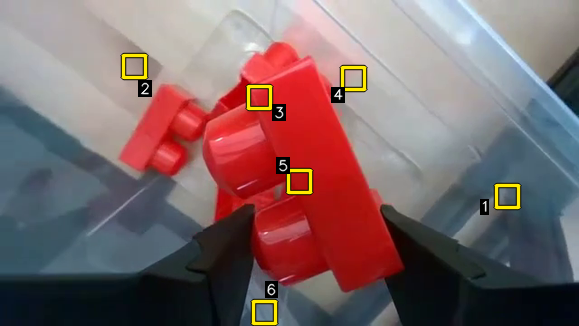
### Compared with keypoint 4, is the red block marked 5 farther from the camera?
No

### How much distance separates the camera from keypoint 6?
23.5 cm

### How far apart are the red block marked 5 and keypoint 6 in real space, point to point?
19.5 cm

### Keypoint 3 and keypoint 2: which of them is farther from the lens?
Keypoint 2

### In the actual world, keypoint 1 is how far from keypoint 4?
16.9 cm

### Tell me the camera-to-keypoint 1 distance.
25.1 cm

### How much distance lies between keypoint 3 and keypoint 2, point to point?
20.3 cm

